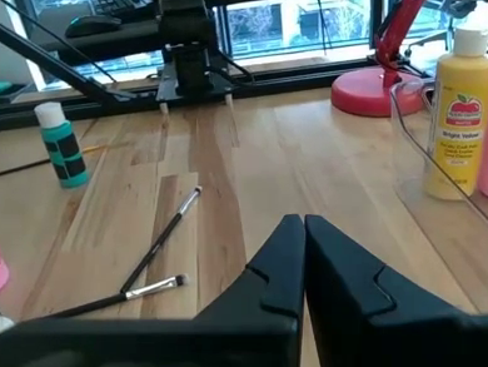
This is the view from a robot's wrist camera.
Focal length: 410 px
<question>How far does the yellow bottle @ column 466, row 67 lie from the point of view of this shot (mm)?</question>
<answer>337 mm.</answer>
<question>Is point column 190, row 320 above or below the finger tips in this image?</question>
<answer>Below.</answer>
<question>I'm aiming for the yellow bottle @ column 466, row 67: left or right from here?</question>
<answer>Right.</answer>
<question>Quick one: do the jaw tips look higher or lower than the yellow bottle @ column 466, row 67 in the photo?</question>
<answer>Lower.</answer>
